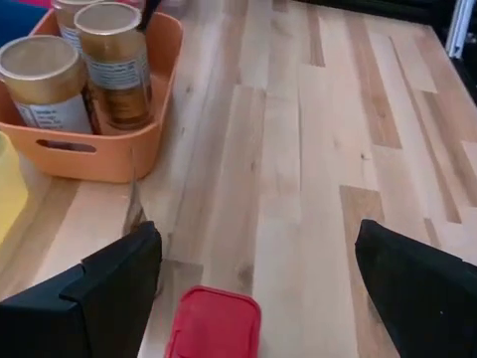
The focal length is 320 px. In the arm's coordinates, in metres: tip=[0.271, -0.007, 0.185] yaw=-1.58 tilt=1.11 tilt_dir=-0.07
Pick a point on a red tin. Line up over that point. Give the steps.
Red tin: pixel (214, 323)
Going straight down, the gripper lands at: (227, 331)
Offset right in the picture: about -0.007 m
Offset up in the picture: about 0.004 m
Picture right, in the arm's axes = (cos(yaw), sin(yaw)) = (cos(-1.58), sin(-1.58)) = (-0.009, -1.000)
Picture up, in the arm's axes = (-sin(yaw), cos(yaw)) = (1.000, -0.009)
Move = offset right * picture right + offset up * picture up = -0.007 * (-0.009, -1.000) + 0.004 * (1.000, -0.009) = (0.004, 0.007) m
Goal = tip + move = (0.271, -0.007) + (0.004, 0.007) = (0.275, 0.000) m
Length of the move = sqrt(0.004^2 + 0.007^2) = 0.008 m
Lined up to begin with (within 0.02 m)? 0.008 < 0.02, so yes
